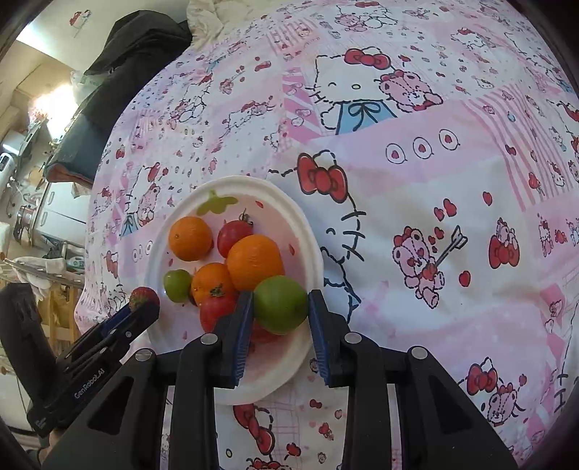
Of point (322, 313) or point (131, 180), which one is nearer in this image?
point (322, 313)

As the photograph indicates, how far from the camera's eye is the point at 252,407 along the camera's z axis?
0.141m

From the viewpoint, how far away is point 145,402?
0.045 metres

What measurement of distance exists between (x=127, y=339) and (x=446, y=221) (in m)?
0.241

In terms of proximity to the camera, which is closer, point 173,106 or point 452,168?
point 452,168

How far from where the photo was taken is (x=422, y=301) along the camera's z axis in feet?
0.366

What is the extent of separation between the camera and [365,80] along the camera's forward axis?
0.156m

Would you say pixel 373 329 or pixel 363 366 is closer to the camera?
pixel 363 366

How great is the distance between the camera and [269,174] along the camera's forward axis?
0.180 meters

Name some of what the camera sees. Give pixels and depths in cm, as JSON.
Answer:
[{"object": "green lime", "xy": [280, 304], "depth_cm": 11.4}]

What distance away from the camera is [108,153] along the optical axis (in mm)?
339

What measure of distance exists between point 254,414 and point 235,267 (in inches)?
4.79

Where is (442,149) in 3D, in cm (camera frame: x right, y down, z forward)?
(10.9, -6.1, 11.2)

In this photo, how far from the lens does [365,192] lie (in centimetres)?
13.6

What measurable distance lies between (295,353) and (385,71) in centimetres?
24.7

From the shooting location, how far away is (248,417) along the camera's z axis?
0.140 m

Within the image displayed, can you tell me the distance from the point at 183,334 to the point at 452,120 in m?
0.303

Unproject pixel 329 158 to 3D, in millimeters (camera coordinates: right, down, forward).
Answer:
(35, -58, 149)
